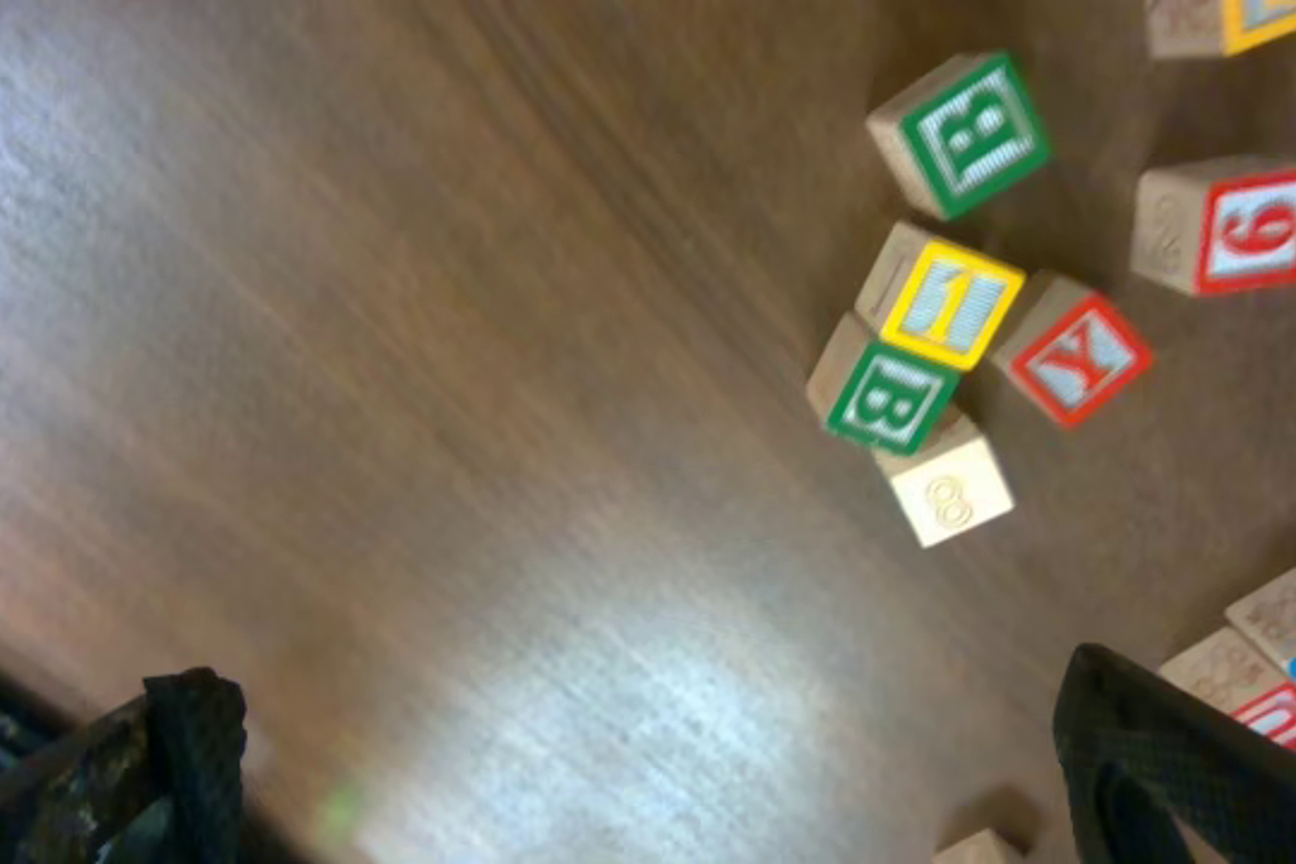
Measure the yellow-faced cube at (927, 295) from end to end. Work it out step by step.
Physical size: about 3.9 cm
Opposite edges: (871, 272), (1000, 326)
Apparent size = sqrt((1000 - 871)^2 + (326 - 272)^2) = 140 px
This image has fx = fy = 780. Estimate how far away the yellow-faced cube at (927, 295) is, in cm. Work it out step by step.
Depth = focal length * physical size / apparent size = 780 * 3.9 / 140 = 21.7 cm
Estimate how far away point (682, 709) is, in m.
0.319
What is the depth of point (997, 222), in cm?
23.4
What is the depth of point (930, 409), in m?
0.227
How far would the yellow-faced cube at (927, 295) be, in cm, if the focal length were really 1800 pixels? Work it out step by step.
Depth = focal length * physical size / apparent size = 1800 * 3.9 / 140 = 50.1 cm
